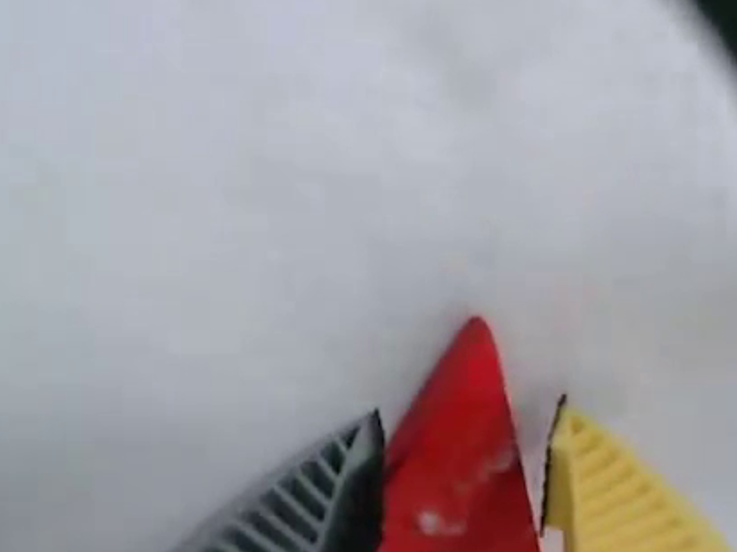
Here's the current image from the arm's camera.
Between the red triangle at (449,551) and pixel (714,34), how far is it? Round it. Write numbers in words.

Three inches

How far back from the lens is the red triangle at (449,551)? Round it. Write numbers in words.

Five inches

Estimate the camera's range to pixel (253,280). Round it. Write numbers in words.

Five inches

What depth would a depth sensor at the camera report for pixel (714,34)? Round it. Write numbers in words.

Four inches

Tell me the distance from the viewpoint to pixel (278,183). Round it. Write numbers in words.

Four inches

